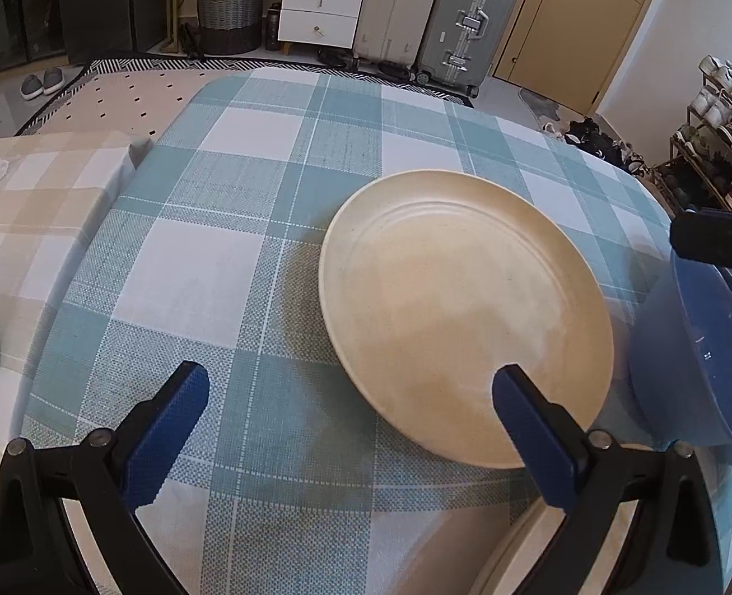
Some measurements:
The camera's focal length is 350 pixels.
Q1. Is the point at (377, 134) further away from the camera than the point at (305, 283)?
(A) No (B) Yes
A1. B

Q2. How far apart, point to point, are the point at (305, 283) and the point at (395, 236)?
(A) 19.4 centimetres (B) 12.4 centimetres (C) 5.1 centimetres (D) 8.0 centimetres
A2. D

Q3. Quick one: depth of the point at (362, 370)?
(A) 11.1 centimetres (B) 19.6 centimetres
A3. B

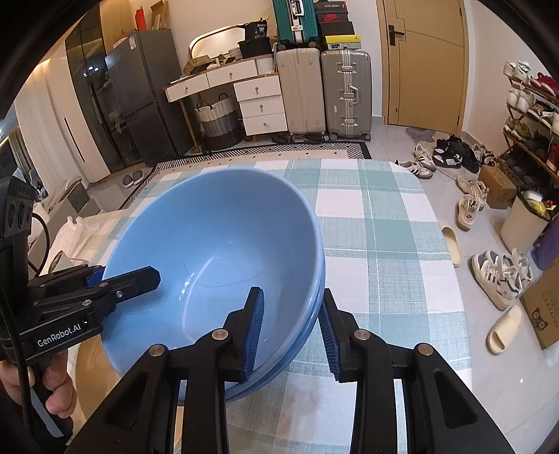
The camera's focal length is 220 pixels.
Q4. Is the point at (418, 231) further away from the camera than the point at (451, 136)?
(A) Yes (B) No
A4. B

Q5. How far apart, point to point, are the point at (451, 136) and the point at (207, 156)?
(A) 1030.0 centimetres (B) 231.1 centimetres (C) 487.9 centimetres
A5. B

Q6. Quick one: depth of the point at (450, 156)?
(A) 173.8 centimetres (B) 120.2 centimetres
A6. B

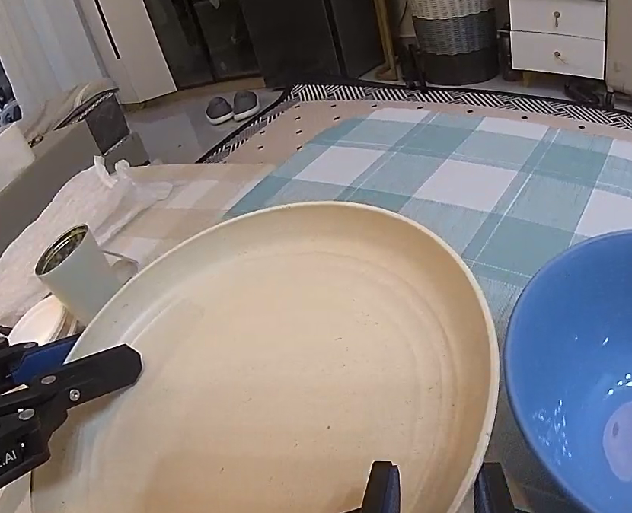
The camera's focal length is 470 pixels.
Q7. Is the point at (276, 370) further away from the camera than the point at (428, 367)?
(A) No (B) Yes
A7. B

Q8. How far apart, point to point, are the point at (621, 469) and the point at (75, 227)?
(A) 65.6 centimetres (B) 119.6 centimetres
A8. A

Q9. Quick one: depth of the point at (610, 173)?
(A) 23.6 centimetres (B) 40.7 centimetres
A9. B

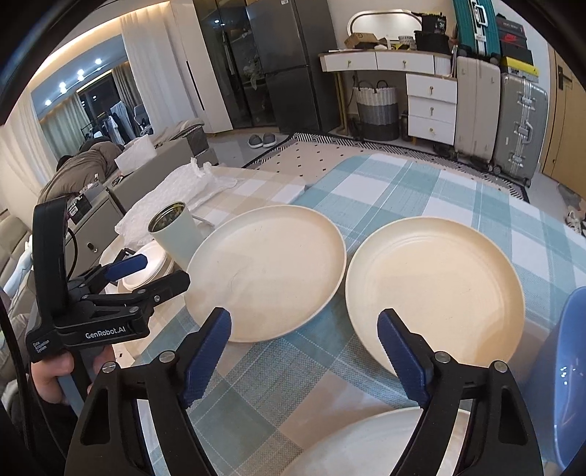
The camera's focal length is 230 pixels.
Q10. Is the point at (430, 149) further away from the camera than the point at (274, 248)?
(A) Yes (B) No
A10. A

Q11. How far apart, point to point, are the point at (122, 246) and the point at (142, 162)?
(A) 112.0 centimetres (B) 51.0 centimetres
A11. B

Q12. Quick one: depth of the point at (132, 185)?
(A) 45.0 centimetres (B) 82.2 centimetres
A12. B

